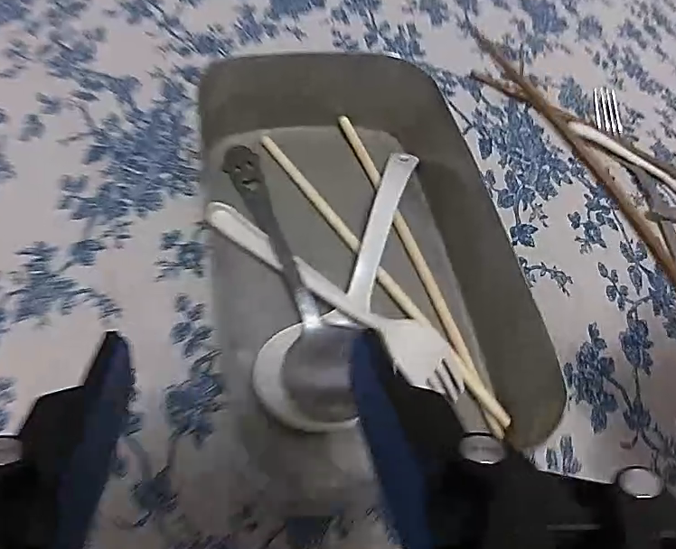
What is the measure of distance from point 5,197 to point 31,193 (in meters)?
0.015

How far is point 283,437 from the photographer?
0.727 feet

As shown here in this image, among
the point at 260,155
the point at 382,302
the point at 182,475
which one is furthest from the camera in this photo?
the point at 260,155

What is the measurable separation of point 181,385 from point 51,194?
126mm

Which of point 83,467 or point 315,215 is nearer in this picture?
point 83,467

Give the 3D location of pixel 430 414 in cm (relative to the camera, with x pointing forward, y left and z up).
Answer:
(9.9, -1.7, -2.6)

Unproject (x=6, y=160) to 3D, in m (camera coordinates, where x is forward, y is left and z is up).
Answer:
(0.267, 0.185, 0.061)

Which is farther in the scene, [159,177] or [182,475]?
[159,177]

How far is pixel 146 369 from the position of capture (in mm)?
225

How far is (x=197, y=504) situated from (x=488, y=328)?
0.146 m

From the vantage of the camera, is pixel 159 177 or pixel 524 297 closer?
pixel 524 297

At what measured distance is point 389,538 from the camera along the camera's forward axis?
0.208 metres

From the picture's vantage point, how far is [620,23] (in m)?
0.470

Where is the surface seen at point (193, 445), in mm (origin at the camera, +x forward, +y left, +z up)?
(214, 56, -71)

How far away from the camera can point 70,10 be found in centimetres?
34.8

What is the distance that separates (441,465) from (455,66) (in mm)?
346

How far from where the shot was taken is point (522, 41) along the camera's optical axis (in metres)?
0.411

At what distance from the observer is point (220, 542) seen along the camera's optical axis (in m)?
0.196

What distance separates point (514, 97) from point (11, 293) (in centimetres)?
33.7

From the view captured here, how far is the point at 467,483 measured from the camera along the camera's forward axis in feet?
0.265

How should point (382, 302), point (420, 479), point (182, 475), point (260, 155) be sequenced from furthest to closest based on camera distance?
point (260, 155)
point (382, 302)
point (182, 475)
point (420, 479)

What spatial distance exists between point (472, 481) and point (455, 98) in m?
0.315

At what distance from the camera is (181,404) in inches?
8.70
